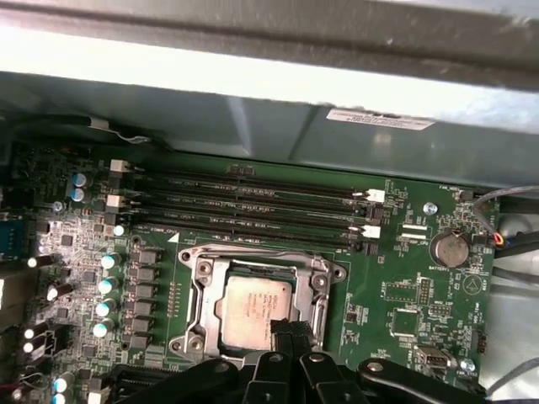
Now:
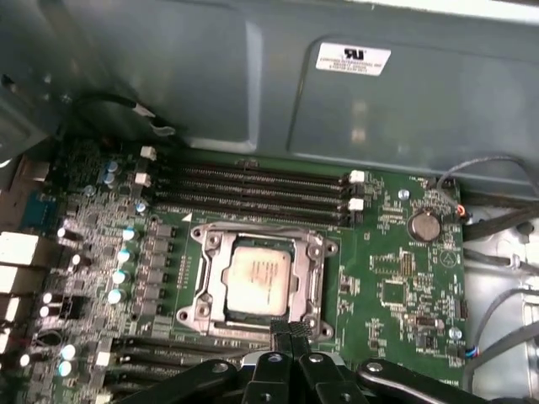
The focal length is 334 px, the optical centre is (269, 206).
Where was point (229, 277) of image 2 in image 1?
[223, 309]
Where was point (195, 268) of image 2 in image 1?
[186, 296]
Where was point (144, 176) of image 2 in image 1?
[117, 198]
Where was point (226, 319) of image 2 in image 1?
[221, 353]
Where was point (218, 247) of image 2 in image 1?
[210, 275]
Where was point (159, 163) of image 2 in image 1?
[135, 174]
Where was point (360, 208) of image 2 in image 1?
[377, 234]
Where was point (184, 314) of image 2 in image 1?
[177, 344]
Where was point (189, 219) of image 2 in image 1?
[175, 240]
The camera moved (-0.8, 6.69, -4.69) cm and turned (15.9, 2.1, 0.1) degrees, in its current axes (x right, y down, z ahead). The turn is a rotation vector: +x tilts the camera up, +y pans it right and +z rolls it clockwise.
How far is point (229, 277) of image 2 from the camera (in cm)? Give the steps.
Same point in image 1: (223, 309)
Lens distortion: small
Without the rotation = (223, 309) rotated by (-15.9, -2.1, -0.1) degrees = (203, 424)
Shift in y = 424 - 277 = 147 px
Pixels from centre = 424 - 206 = 218 px
Depth = (focal length * move down - pixels from centre * move ahead) / shift = (334 * 6.69 - 218 * (-4.69)) / 147 = (2234.46 - (-1022.42)) / 147 = 3256.88 / 147 = 22.2 cm
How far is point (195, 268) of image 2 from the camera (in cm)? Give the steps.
Same point in image 1: (186, 296)
Lens distortion: small
Without the rotation = (186, 296) rotated by (-15.9, -2.1, -0.1) degrees = (162, 408)
Shift in y = 408 - 268 = 140 px
Pixels from centre = 408 - 206 = 202 px
Depth = (focal length * move down - pixels from centre * move ahead) / shift = (334 * 6.69 - 202 * (-4.69)) / 140 = (2234.46 - (-947.38)) / 140 = 3181.84 / 140 = 22.7 cm
